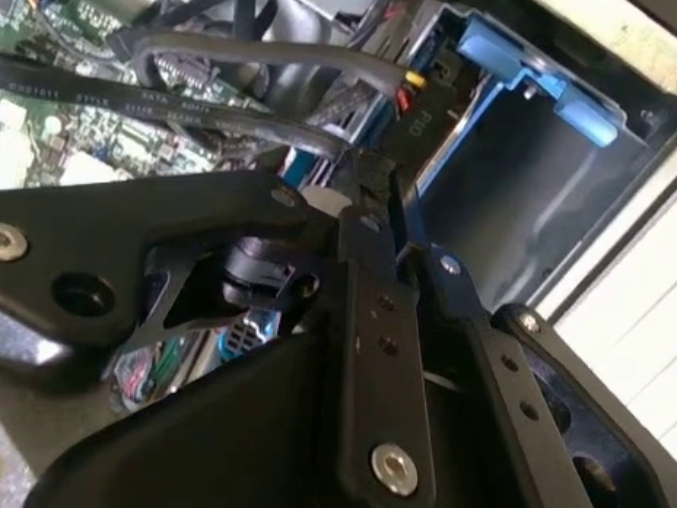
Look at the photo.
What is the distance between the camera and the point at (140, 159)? Its depth is about 306 millimeters.
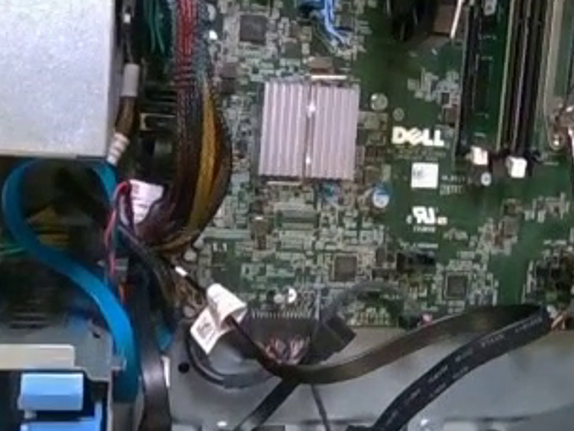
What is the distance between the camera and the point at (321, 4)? Its depth is about 321 millimeters.
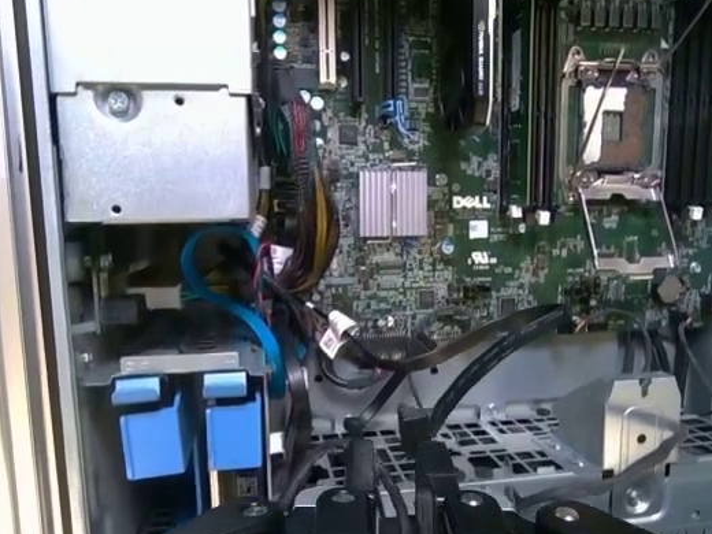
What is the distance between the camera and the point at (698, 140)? Its depth is about 381 millimeters.
